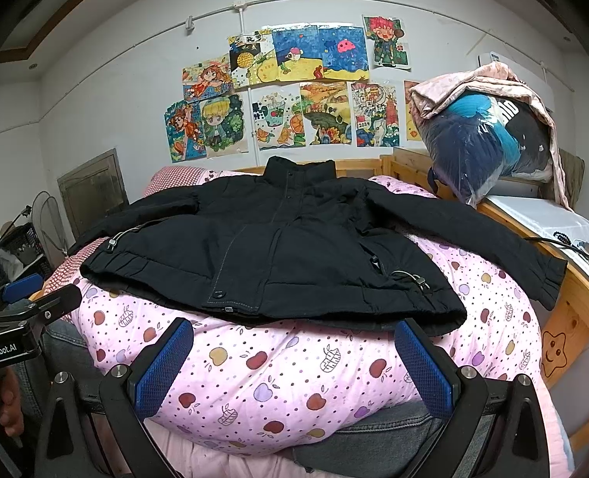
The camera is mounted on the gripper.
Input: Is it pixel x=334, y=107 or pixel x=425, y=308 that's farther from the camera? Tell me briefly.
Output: Probably pixel x=334, y=107.
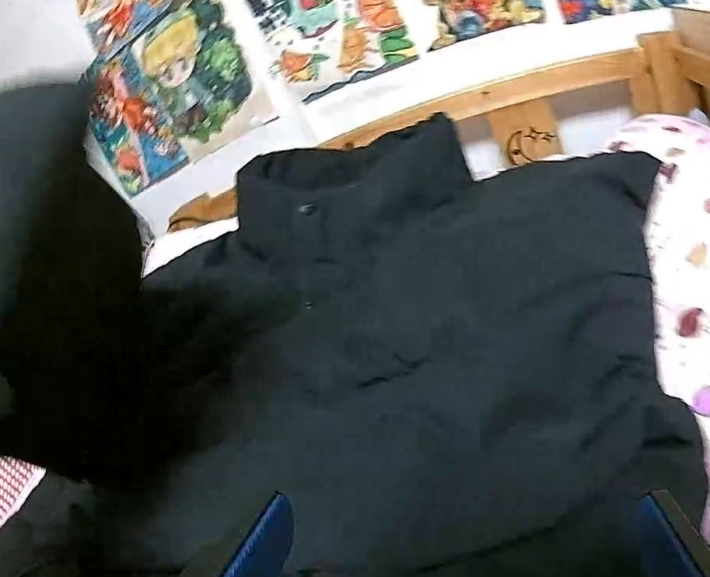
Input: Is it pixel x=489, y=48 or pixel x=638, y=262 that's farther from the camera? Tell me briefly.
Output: Probably pixel x=489, y=48.
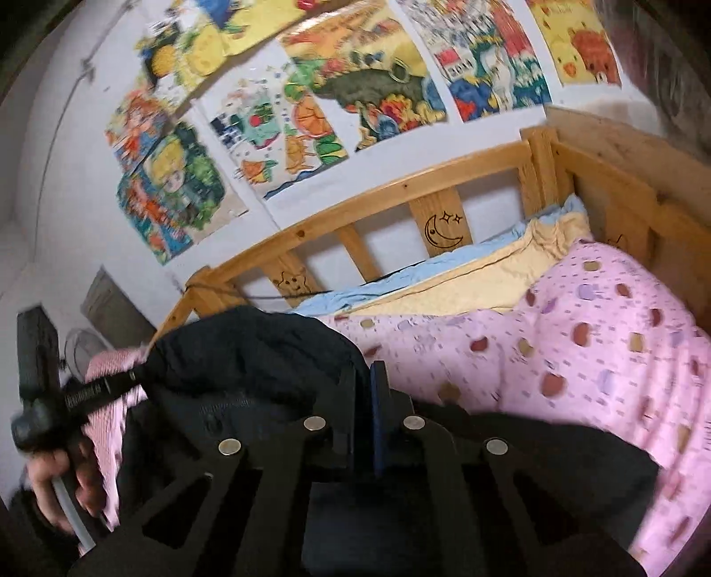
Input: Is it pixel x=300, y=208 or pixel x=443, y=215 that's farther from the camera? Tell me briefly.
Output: Probably pixel x=300, y=208.
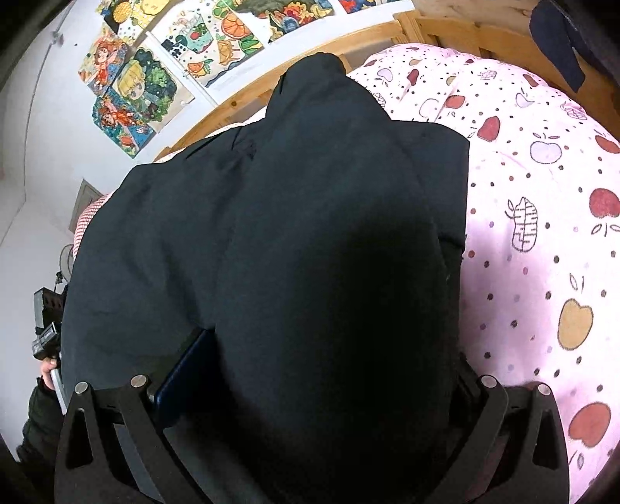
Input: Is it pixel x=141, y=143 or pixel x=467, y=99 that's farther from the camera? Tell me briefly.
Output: Probably pixel x=141, y=143.
